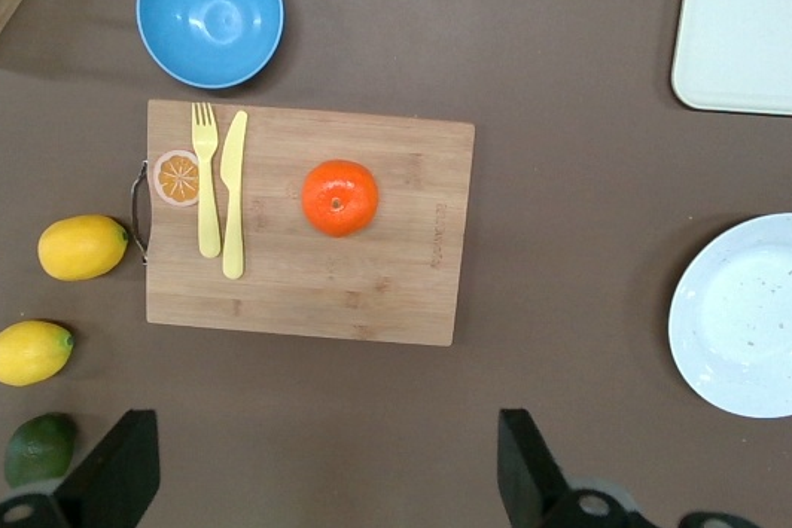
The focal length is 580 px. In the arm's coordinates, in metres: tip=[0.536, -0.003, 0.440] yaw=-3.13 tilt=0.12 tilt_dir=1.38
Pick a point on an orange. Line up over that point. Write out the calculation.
Orange: at (340, 189)
Going straight down, the gripper lands at: (365, 186)
Error right in the picture ≈ -0.024 m
Error up in the picture ≈ -0.002 m
Picture right, in the arm's axes = (cos(yaw), sin(yaw)) = (cos(-3.13), sin(-3.13)) = (-1.000, -0.012)
Picture up, in the arm's axes = (-sin(yaw), cos(yaw)) = (0.012, -1.000)
Move = error right × picture right + error up × picture up = -0.024 × (-1.000, -0.012) + (-0.002) × (0.012, -1.000) = (0.024, 0.002) m
Goal = tip + move = (0.536, -0.003) + (0.024, 0.002) = (0.560, -0.001) m
Distance to move = √(0.024² + 0.002²) = 0.024 m
Lined up before moving (within 0.02 m)? 0.024 ≥ 0.02, so no
